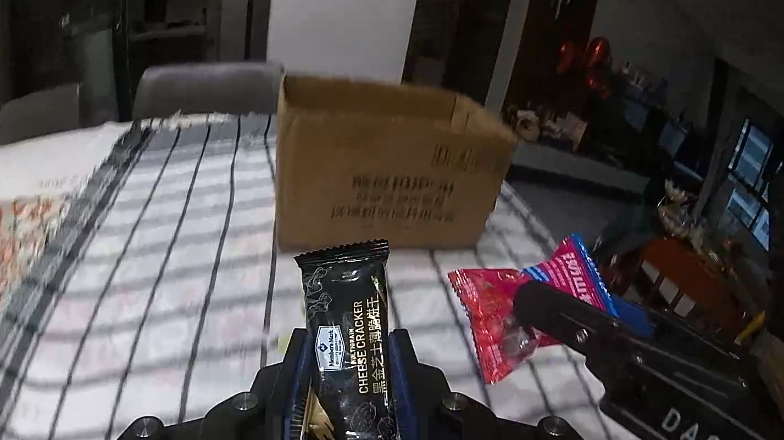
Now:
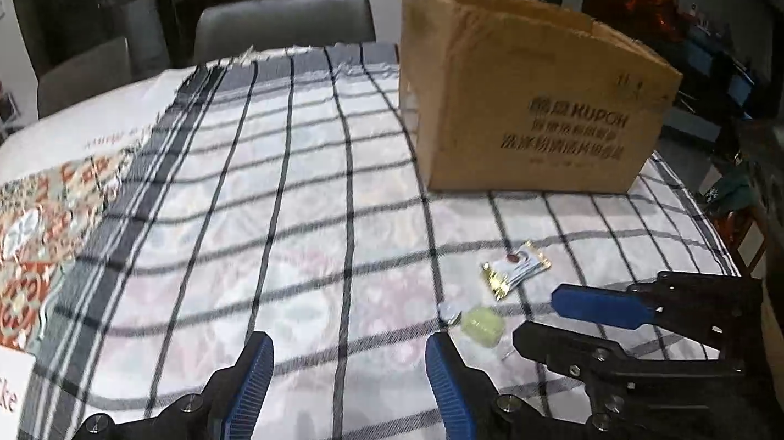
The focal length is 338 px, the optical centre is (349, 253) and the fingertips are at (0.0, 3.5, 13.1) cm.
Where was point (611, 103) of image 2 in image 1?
[434, 174]
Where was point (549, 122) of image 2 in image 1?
[372, 195]
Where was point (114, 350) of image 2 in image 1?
[45, 349]
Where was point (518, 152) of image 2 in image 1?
[348, 219]
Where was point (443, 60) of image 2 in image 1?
[280, 151]
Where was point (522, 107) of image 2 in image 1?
[346, 184]
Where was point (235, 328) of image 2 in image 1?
[126, 338]
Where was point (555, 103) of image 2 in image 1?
[375, 179]
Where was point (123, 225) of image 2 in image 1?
[59, 259]
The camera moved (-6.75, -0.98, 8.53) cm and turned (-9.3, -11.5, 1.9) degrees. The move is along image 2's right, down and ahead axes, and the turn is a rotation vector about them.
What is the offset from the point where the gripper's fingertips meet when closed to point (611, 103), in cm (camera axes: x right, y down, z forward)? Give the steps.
Match in image 1: (434, 174)
Lens distortion: too large to triangulate
Estimated depth: about 18.3 cm
Right of the camera: about 20.3 cm
Down from the camera: about -11.7 cm
From the fingertips = (right, down, depth) - fingertips = (20.3, -11.7, 18.3) - (0.0, 3.5, 13.1) = (20.3, -15.2, 5.2) cm
Would closing now pinch that exact spot? no
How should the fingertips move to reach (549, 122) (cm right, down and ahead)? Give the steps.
Match in image 1: (372, 195)
Lens distortion: too large to triangulate
Estimated depth: about 20.4 cm
Right of the camera: about 14.8 cm
Down from the camera: about -9.7 cm
From the fingertips = (right, down, depth) - fingertips = (14.8, -9.7, 20.4) - (0.0, 3.5, 13.1) = (14.8, -13.2, 7.3) cm
Would closing now pinch that exact spot? no
